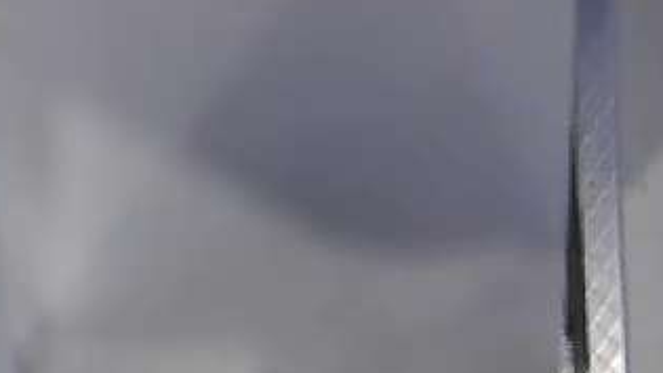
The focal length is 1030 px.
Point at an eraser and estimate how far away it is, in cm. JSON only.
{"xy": [272, 319], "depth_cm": 11.3}
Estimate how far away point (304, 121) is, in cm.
10.6
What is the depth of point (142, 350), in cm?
11.5
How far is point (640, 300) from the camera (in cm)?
15.1
